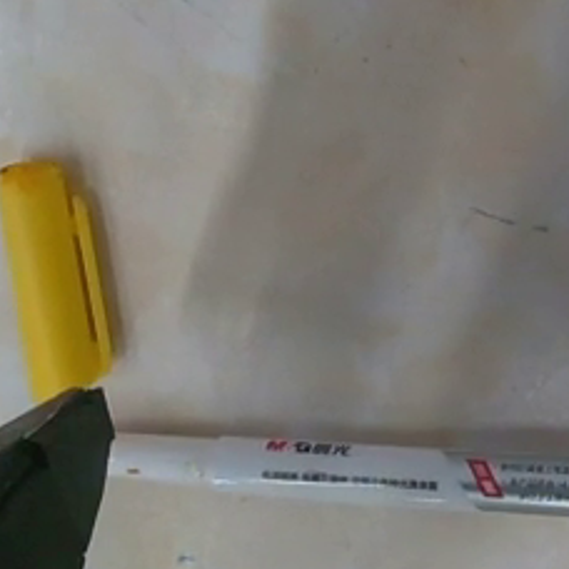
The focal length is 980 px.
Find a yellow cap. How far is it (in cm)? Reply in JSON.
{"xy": [66, 340], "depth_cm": 16.7}
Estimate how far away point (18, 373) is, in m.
0.183
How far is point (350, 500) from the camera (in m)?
0.174
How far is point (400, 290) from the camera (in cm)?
16.2
